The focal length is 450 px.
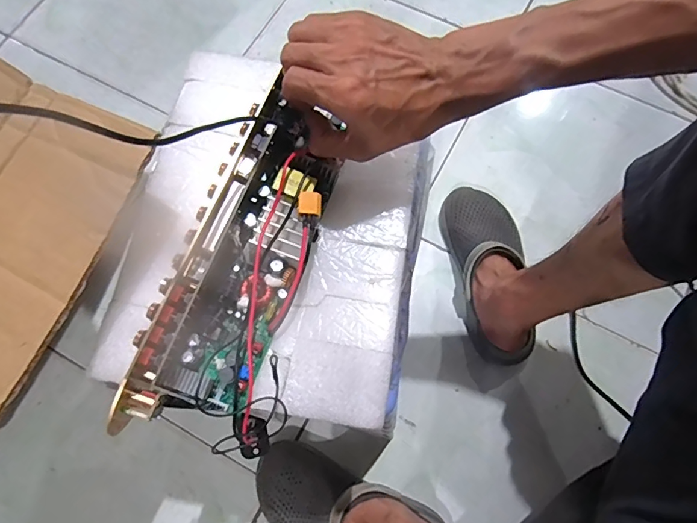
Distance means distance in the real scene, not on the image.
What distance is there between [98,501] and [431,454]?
0.439 metres

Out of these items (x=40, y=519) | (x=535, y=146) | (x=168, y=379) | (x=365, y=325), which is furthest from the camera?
(x=535, y=146)

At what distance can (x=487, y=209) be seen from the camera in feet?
2.126

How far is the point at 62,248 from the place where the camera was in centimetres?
28.3

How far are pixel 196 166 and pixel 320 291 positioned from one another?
146mm

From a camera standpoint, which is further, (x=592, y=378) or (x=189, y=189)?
(x=592, y=378)

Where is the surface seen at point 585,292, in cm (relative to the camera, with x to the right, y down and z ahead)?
(23.3, 3.1, 44.9)

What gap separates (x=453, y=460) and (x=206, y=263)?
0.464m

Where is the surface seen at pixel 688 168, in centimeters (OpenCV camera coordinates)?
(22.8, -6.2, 30.6)

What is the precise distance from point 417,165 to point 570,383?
435 millimetres

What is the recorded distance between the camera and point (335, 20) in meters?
0.284

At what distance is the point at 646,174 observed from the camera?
0.352 meters

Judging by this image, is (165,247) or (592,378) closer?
(165,247)

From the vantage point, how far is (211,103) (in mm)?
383

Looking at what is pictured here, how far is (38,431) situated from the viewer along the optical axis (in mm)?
603

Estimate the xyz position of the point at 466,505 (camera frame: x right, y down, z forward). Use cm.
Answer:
(15.1, 31.3, 58.2)

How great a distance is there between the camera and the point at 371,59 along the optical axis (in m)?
0.267

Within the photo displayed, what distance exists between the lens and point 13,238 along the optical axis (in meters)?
0.292

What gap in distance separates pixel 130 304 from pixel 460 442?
462mm

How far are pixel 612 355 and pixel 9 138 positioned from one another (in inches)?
28.55

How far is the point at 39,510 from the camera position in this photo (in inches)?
23.00

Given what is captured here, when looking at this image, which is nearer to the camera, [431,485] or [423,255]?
[431,485]

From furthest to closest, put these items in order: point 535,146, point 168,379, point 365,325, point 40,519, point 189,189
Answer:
point 535,146 > point 40,519 > point 189,189 > point 365,325 > point 168,379
